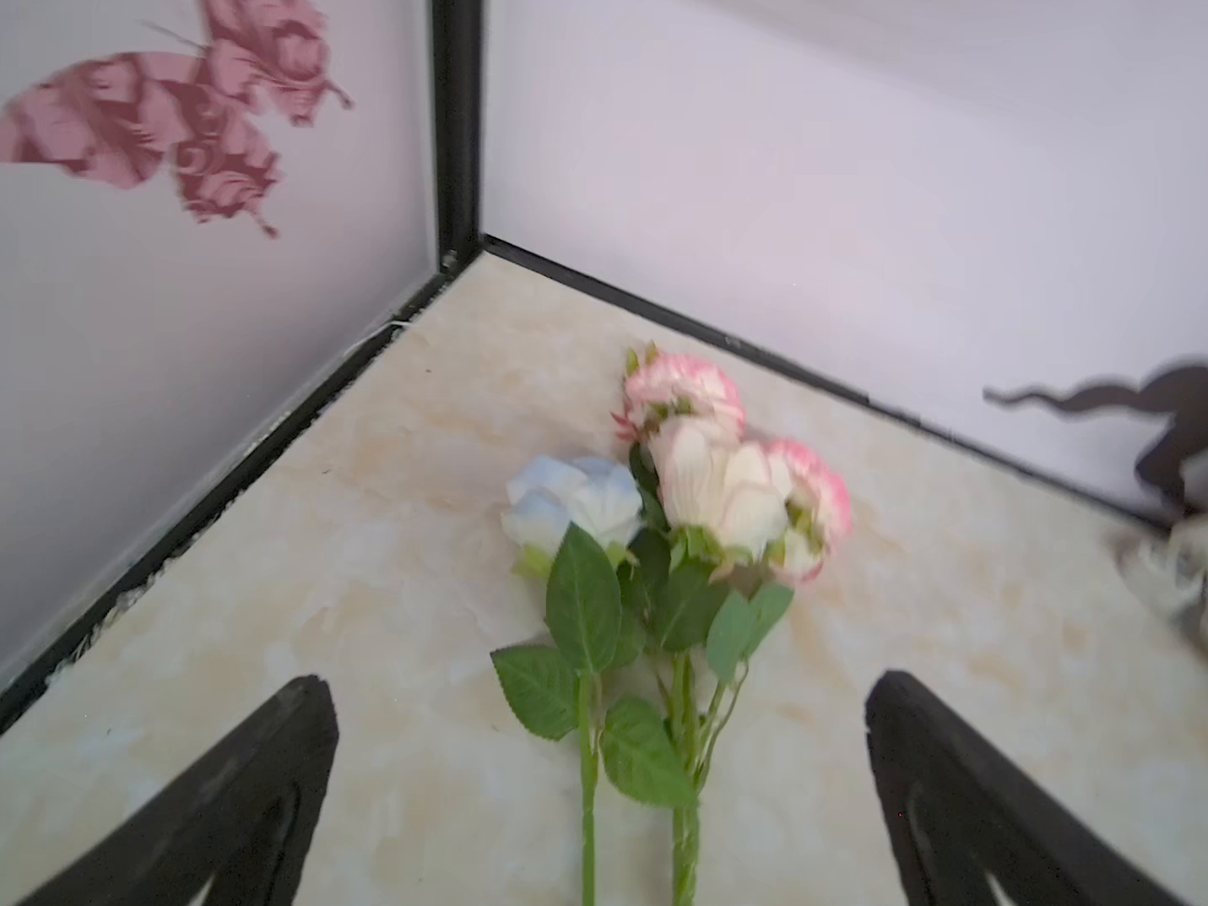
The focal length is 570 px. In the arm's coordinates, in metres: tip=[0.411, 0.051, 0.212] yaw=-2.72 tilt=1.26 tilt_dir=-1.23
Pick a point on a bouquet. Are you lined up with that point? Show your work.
Bouquet: pixel (674, 546)
Spot straight below the gripper: (488, 876)
Error right in the image ~ 0.075 m
Error up in the image ~ 0.122 m
Image right, in the arm's axes = (cos(yaw), sin(yaw)) = (cos(-2.72), sin(-2.72)) = (-0.912, -0.409)
Image up, in the arm's axes = (-sin(yaw), cos(yaw)) = (0.409, -0.912)
Move = error right * image right + error up * image up = 0.075 * (-0.912, -0.409) + 0.122 * (0.409, -0.912) = (-0.019, -0.142) m
Target = tip + move = (0.411, 0.051) + (-0.019, -0.142) = (0.392, -0.091) m
Length of the move = sqrt((-0.019)**2 + (-0.142)**2) = 0.143 m
Lined up (within 0.02 m)? 0.143 >= 0.02, so no
